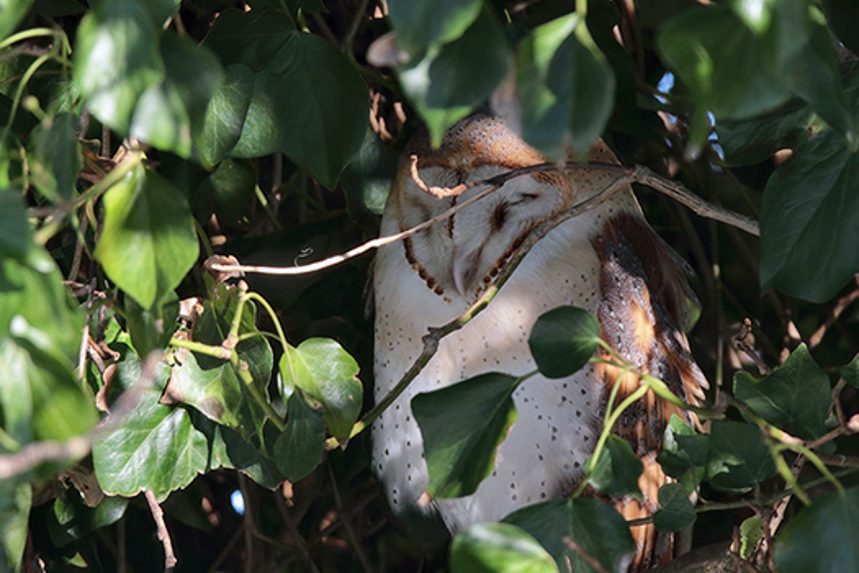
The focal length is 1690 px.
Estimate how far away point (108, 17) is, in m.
0.786
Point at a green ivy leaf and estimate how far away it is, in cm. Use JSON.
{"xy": [843, 210], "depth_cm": 91.6}
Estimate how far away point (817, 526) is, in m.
0.833
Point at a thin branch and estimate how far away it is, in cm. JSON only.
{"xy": [498, 184], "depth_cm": 103.3}
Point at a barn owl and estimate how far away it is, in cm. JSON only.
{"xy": [501, 333], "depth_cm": 126.3}
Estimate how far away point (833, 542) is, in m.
0.828
